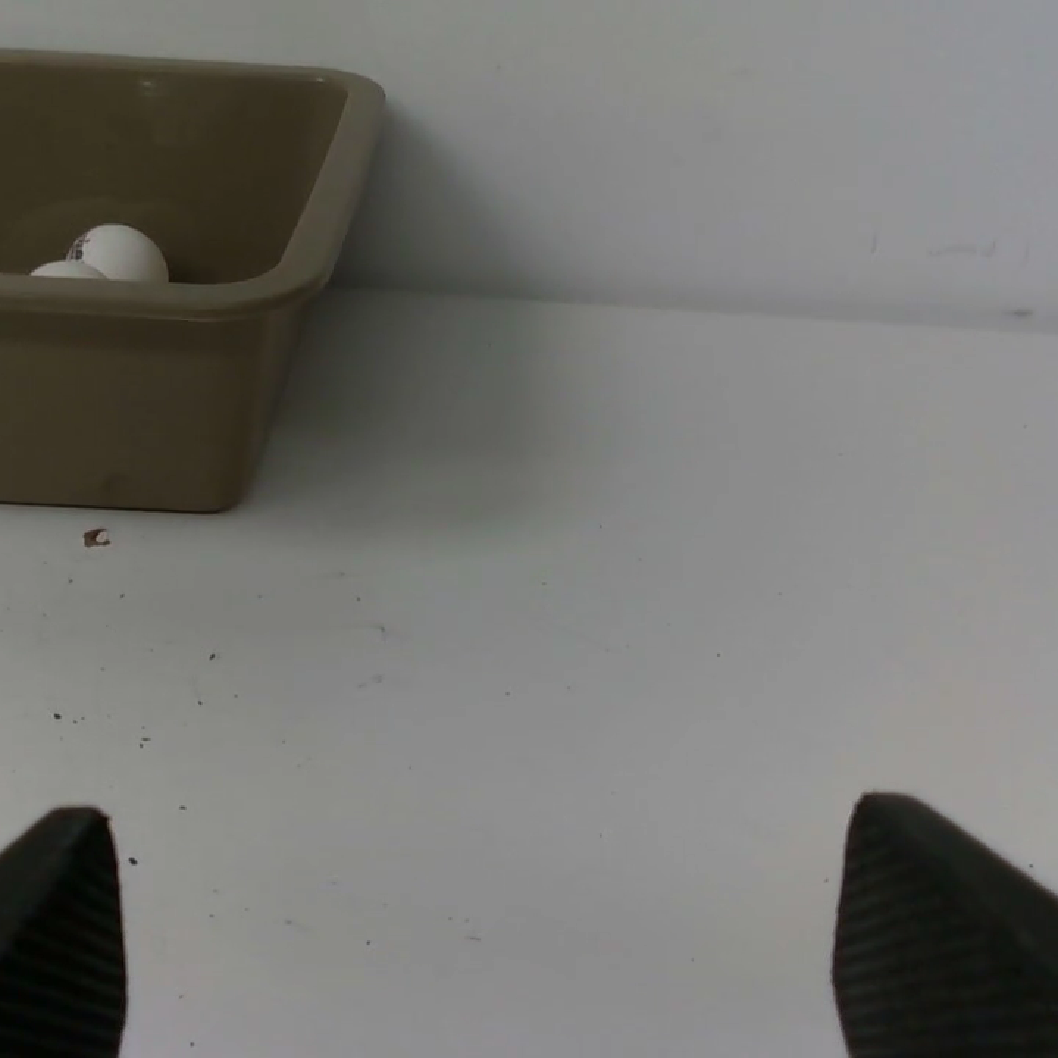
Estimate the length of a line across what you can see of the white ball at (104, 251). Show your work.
Actual size ≈ 3.8 cm
Endpoints: (71, 249), (162, 255)
Size in pixels = sqrt((162 - 71)^2 + (255 - 249)^2) = 91 px
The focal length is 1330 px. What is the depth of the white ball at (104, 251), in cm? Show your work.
Distance from the camera = focal length * actual size / size in pixels = 1330 * 3.8 / 91 = 55.5 cm
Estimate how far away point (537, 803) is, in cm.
34.0
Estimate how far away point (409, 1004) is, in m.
0.290
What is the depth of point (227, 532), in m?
0.432
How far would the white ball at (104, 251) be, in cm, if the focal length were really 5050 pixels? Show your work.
Distance from the camera = focal length * actual size / size in pixels = 5050 * 3.8 / 91 = 210.9 cm
